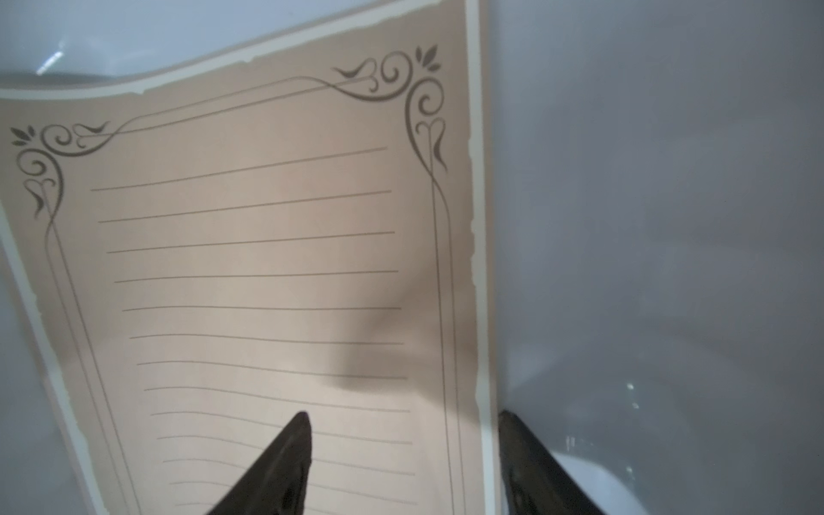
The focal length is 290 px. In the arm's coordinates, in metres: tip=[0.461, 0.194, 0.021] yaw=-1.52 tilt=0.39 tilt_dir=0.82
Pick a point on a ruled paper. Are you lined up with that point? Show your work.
Ruled paper: pixel (244, 243)
Where the gripper would land: (407, 417)
Gap right in the picture ≈ -0.060 m
Gap up in the picture ≈ 0.053 m
Picture right, in the arm's axes = (cos(yaw), sin(yaw)) = (cos(-1.52), sin(-1.52)) = (0.051, -0.999)
Picture up, in the arm's axes = (-sin(yaw), cos(yaw)) = (0.999, 0.051)
Move = gap right × picture right + gap up × picture up = -0.060 × (0.051, -0.999) + 0.053 × (0.999, 0.051) = (0.050, 0.063) m
Target = tip + move = (0.461, 0.194) + (0.050, 0.063) = (0.511, 0.257) m
Length of the move = √(0.050² + 0.063²) = 0.080 m
Lined up (within 0.02 m)? 0.080 ≥ 0.02, so no
